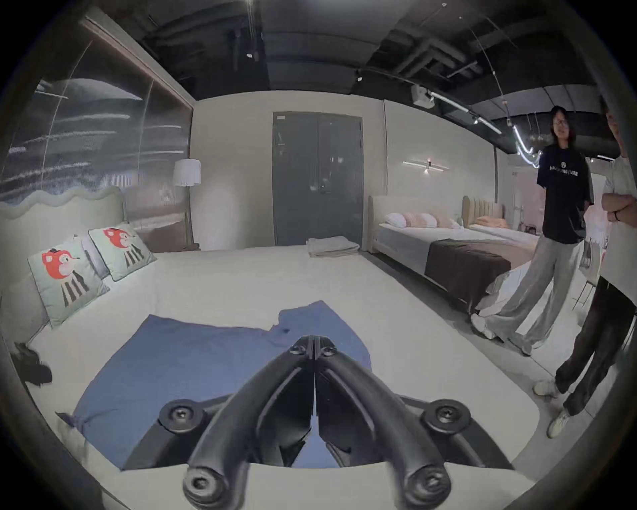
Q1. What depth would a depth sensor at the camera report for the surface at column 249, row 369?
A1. Approximately 0.32 meters

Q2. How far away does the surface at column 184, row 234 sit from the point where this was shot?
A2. Approximately 2.29 meters

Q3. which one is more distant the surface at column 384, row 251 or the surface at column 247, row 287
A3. The surface at column 384, row 251

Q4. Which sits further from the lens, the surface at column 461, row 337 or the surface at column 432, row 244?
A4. The surface at column 432, row 244

